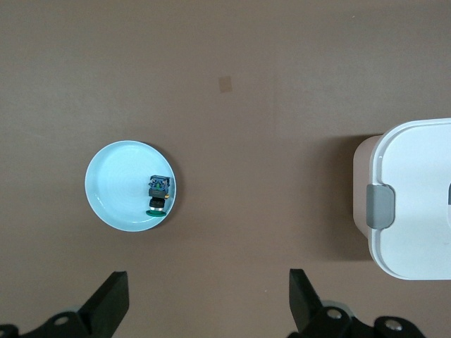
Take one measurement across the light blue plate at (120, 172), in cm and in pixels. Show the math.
Real span ~ 18.2 cm
Edge pixels: (130, 141), (130, 231)
Span in the image = 231 - 141 = 90 px
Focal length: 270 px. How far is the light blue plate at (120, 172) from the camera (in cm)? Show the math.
Distance from the camera = focal length * real span / span in the image = 270 * 18.2 / 90 = 54.6 cm
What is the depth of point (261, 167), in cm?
53.9
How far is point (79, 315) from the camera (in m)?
0.107
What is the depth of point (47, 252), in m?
0.585
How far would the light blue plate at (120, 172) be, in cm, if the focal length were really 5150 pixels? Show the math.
Distance from the camera = focal length * real span / span in the image = 5150 * 18.2 / 90 = 1041.4 cm
